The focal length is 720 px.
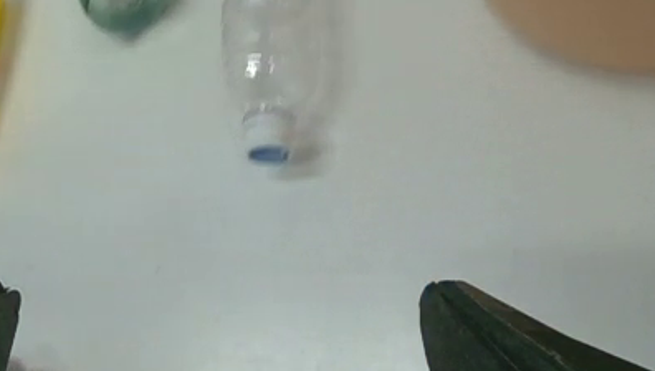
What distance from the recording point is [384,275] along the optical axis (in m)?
0.41

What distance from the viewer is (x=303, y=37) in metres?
0.46

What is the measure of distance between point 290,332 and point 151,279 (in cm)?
10.6

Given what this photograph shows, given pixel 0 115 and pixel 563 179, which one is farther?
pixel 0 115

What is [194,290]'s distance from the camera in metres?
0.45

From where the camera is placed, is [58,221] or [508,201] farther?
[58,221]

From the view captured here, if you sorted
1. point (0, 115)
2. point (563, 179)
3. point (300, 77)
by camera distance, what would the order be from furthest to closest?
1. point (0, 115)
2. point (300, 77)
3. point (563, 179)

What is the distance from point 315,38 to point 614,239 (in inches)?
8.32

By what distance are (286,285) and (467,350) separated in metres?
0.31

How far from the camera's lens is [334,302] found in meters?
0.42

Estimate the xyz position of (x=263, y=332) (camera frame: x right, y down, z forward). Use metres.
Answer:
(-0.039, 0.087, 0.423)

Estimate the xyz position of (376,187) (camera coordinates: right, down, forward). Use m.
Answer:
(0.027, 0.002, 0.437)

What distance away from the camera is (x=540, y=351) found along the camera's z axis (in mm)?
101

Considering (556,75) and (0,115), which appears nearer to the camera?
(556,75)

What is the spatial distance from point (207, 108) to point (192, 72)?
3.7cm

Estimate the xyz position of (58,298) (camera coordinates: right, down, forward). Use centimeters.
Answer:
(-18.8, 7.9, 47.7)

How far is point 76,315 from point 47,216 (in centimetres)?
8.6

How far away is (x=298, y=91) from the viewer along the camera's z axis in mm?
447

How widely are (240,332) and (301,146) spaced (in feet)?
0.41

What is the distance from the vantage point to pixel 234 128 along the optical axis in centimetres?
48.7

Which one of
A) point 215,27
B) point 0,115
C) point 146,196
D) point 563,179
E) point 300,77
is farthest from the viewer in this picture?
point 0,115

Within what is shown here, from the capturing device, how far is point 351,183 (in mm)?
443

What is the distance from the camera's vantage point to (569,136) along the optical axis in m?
0.41
